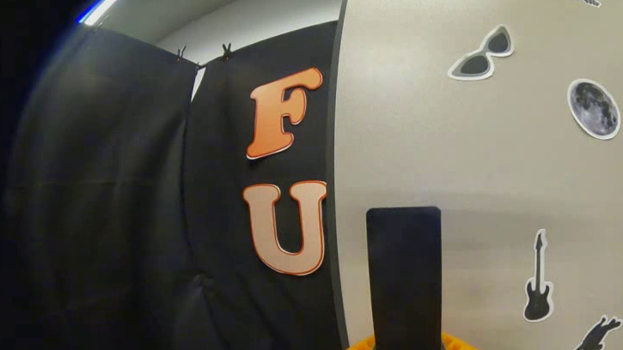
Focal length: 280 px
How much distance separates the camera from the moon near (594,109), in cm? Approximately 10.7 centimeters
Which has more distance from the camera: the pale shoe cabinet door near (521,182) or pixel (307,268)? Pixel (307,268)
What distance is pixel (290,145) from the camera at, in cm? Approximately 82.8 centimeters
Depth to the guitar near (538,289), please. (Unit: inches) Approximately 4.3 inches
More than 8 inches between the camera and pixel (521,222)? No
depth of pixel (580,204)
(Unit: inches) Approximately 4.2 inches
